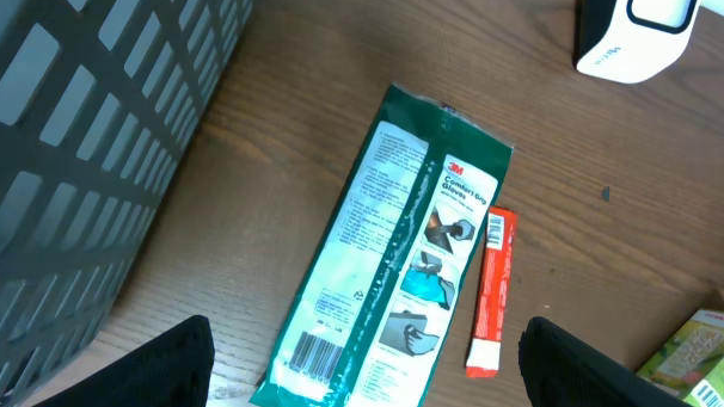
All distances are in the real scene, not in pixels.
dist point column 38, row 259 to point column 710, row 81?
64.1cm

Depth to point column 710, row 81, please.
45.5cm

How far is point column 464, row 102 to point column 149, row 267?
32.1cm

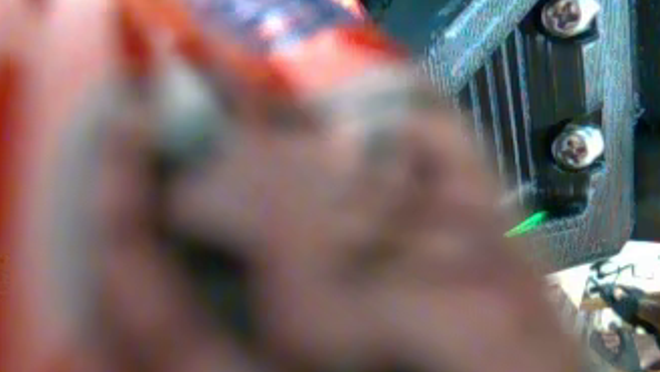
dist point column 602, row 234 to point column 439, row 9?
5.1cm

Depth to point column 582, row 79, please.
9.8cm

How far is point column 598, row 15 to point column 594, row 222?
3.2cm

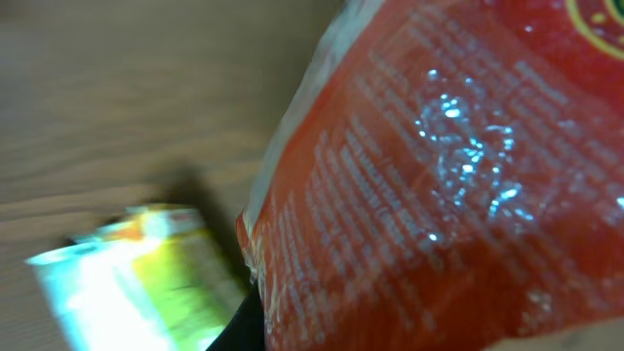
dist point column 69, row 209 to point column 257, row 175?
15.2cm

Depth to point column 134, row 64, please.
26.2cm

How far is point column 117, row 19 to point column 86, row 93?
6.8cm

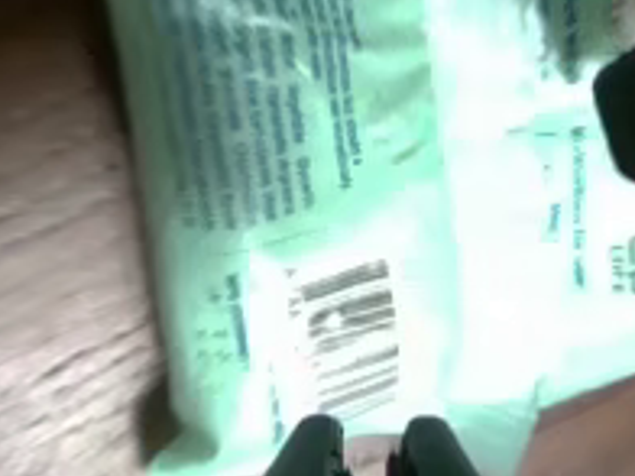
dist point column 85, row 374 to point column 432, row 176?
5.5cm

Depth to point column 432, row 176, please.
13.1cm

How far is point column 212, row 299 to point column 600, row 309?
5.5cm

